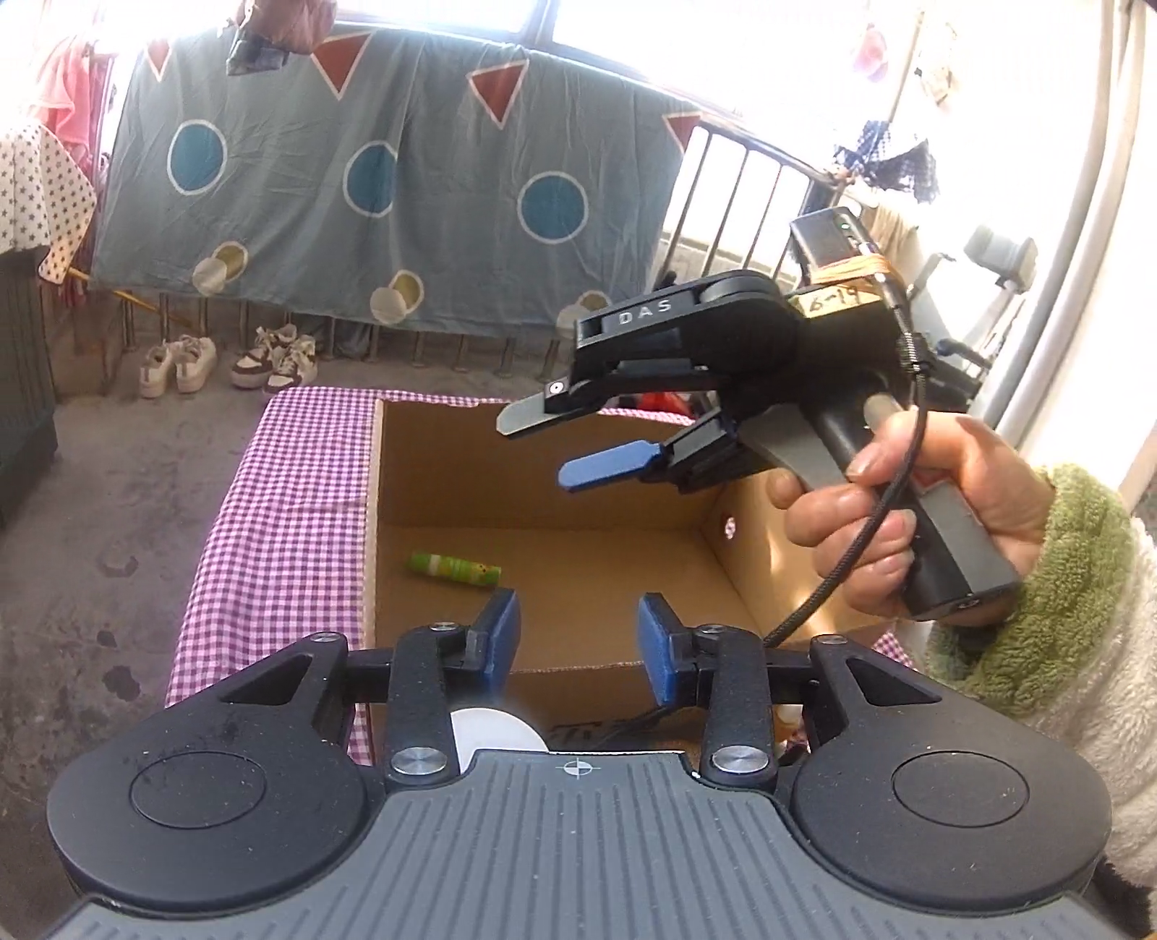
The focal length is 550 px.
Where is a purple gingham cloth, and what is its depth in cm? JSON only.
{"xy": [290, 507], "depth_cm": 37.2}
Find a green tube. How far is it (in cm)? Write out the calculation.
Pixel: (456, 568)
Edges: (409, 560), (499, 578)
Apparent size = sqrt((499 - 409)^2 + (578 - 560)^2) = 92 px
Actual size ≈ 6.3 cm
Distance from the camera = focal length * actual size / apparent size = 550 * 6.3 / 92 = 37.7 cm
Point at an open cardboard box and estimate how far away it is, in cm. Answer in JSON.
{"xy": [449, 463], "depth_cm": 37.0}
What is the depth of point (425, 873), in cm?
4.3
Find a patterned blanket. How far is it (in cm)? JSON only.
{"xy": [377, 181], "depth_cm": 120.3}
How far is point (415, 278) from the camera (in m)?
1.397
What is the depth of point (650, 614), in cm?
12.1
